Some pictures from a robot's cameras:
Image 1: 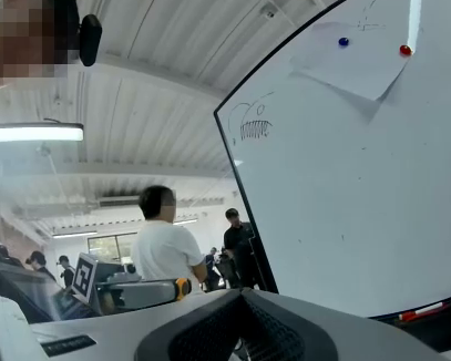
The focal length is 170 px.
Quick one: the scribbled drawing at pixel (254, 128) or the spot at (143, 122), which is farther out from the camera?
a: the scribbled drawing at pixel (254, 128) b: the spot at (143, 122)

b

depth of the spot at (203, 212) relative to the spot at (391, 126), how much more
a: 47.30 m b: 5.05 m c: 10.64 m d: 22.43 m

b

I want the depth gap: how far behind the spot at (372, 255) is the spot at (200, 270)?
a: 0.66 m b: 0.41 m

a

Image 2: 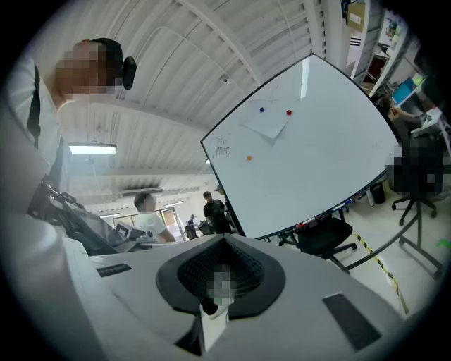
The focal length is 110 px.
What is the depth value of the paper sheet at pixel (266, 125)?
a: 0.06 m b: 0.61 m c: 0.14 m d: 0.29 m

b

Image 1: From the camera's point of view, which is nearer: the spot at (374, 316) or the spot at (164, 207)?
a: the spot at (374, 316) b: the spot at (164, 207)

a

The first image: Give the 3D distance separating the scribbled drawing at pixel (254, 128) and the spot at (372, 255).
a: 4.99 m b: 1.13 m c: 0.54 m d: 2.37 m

c

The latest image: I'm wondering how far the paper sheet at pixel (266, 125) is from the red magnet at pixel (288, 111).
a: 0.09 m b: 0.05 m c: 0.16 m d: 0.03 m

c

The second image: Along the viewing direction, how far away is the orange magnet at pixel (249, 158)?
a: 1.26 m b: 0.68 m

b

